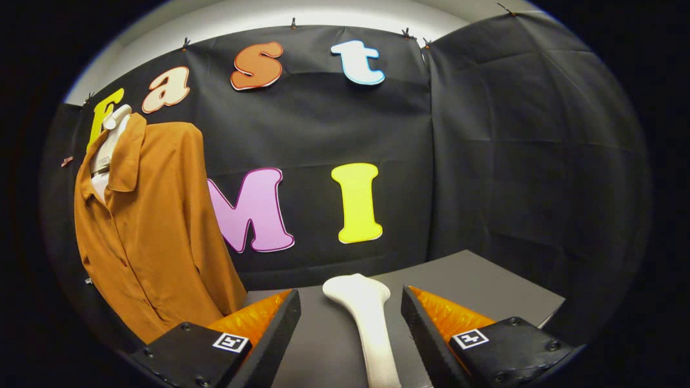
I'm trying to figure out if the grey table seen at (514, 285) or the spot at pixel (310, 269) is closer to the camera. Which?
the grey table seen at (514, 285)

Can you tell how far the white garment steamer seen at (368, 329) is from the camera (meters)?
about 0.210 m

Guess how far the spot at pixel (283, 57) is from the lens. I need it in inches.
about 24.8 in

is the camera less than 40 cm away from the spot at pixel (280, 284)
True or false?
false

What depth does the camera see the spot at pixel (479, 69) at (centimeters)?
about 61.7 cm

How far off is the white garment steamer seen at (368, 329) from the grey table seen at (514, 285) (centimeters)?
about 28.5 cm

